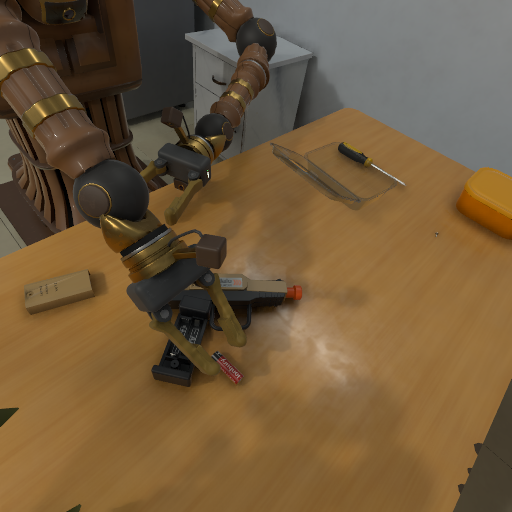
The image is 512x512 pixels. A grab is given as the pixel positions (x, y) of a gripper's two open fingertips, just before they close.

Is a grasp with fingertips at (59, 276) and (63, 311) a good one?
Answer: Yes

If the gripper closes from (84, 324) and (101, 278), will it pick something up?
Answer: No

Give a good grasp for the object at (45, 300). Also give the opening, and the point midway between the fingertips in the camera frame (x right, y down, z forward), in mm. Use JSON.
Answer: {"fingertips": [[51, 316], [72, 271]], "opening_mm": 76, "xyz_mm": [-276, 53, 462]}

